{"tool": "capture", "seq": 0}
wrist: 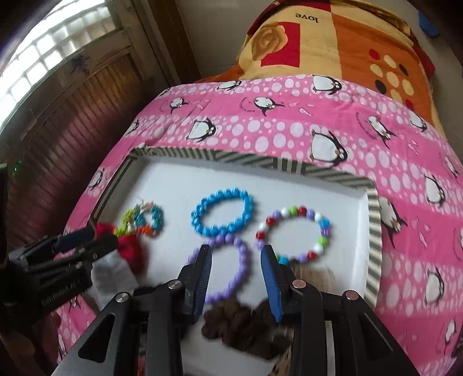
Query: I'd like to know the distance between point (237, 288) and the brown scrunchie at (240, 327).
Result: About 41 mm.
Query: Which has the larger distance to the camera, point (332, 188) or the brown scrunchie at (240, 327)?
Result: Point (332, 188).
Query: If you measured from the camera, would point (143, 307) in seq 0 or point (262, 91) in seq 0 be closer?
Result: Point (143, 307) in seq 0.
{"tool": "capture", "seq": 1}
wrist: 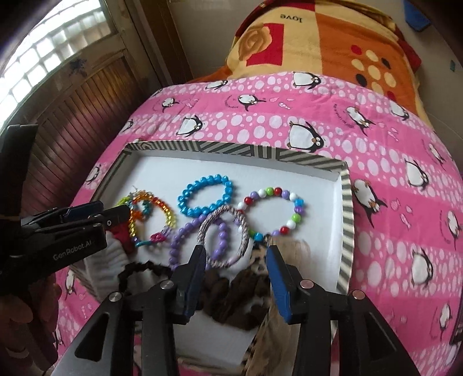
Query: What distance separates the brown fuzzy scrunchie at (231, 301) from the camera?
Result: About 135 mm.
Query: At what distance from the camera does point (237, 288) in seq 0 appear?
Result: About 152 mm.
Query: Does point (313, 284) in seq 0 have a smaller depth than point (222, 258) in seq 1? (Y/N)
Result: Y.
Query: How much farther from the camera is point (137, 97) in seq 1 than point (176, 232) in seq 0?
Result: 274 mm.
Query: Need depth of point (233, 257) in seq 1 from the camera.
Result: About 158 mm.
